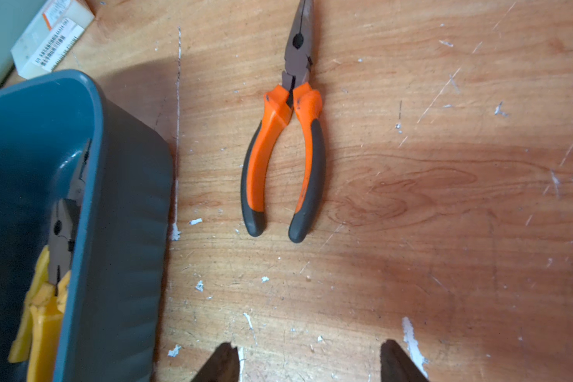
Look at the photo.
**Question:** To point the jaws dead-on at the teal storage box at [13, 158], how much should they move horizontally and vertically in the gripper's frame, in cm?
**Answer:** left by 25.6; up by 2.4

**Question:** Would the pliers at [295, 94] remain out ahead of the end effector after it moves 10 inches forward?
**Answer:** no

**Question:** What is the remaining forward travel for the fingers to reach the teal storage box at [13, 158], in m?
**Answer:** 0.153

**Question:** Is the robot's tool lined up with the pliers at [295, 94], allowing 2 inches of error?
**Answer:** no

